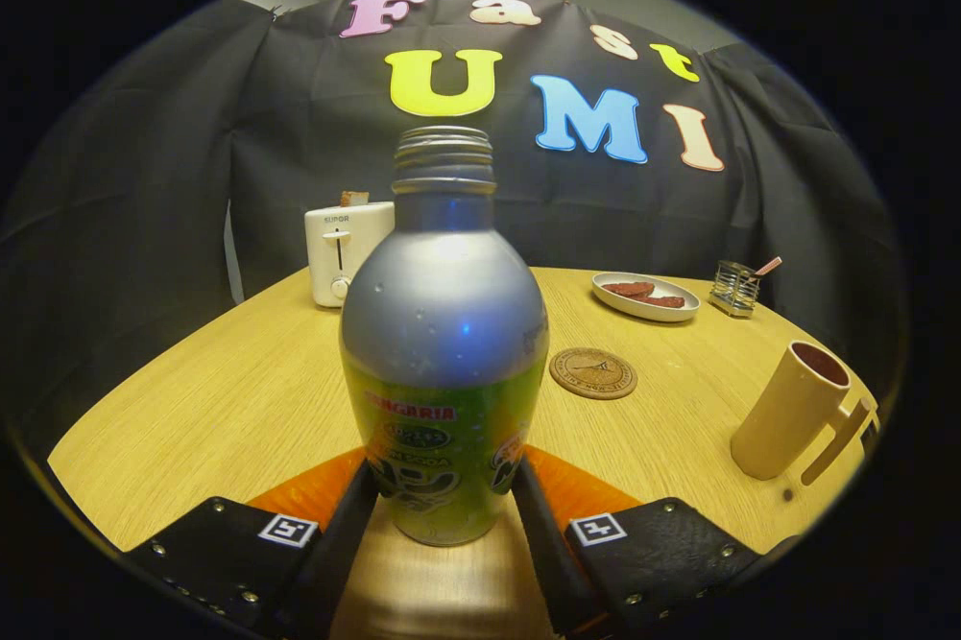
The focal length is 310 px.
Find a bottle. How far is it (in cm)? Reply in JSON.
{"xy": [444, 320], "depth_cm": 7.2}
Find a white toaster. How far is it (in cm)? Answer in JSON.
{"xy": [346, 228], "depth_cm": 36.8}
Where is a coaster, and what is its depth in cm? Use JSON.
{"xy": [593, 372], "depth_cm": 28.4}
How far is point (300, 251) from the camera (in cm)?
73.6
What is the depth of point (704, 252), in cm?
72.8
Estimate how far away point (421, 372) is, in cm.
7.3
